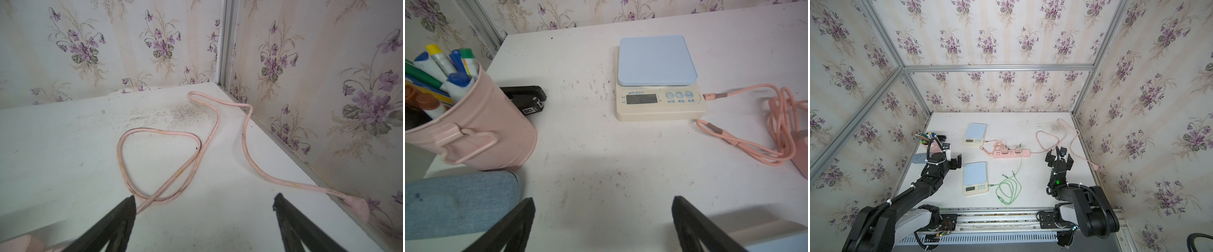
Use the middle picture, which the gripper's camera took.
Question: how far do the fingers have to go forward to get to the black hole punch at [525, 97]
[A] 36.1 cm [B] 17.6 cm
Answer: [B] 17.6 cm

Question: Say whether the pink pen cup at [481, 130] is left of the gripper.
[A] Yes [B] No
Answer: [A] Yes

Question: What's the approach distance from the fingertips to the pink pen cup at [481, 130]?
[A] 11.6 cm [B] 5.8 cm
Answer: [B] 5.8 cm

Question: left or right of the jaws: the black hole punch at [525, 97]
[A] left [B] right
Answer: [A] left

